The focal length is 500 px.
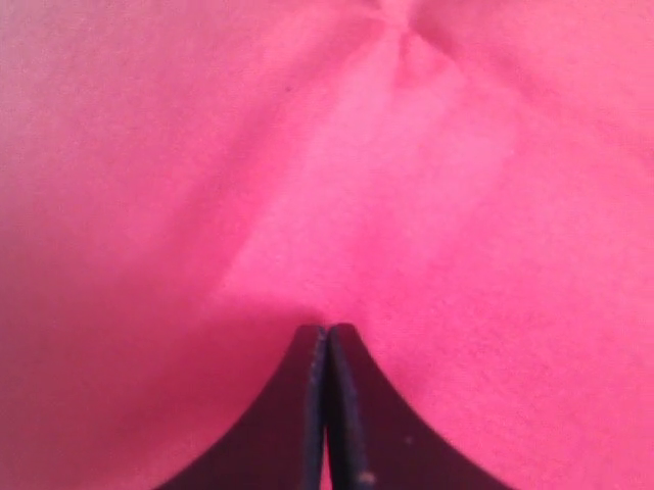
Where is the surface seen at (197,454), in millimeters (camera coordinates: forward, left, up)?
(118, 30, -53)

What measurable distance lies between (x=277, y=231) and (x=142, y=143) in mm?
40

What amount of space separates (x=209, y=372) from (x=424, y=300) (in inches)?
2.09

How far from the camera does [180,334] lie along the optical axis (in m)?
0.12

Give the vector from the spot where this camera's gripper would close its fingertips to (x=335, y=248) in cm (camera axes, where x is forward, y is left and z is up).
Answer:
(0.0, -0.1, 2.8)

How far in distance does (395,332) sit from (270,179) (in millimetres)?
47

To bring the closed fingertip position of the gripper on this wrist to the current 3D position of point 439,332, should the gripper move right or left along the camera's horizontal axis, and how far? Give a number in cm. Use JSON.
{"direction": "right", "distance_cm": 2.5}

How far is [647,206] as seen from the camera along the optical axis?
117 millimetres

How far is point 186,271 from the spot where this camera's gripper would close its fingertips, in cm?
4.2

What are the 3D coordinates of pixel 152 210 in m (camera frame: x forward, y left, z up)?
(0.124, 0.042, 0.004)

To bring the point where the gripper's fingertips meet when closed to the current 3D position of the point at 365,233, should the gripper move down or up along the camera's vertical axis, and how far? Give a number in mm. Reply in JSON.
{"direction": "up", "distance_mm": 32}

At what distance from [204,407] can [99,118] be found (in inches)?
2.96

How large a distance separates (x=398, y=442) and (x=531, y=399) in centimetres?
5.7

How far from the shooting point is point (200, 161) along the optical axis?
124 mm

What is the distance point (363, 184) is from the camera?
121mm

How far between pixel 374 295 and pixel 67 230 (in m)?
0.08

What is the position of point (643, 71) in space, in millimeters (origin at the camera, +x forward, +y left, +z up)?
(120, -75, 36)

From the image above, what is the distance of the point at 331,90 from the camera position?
0.405 feet

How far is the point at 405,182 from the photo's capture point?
0.396 ft

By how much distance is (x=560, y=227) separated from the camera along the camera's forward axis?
118 mm

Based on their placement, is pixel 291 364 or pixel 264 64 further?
pixel 264 64

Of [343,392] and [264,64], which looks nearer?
[343,392]

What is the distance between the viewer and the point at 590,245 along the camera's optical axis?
11.7 centimetres

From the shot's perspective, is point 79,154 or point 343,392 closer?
point 343,392

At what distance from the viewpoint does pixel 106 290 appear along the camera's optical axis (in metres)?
0.12
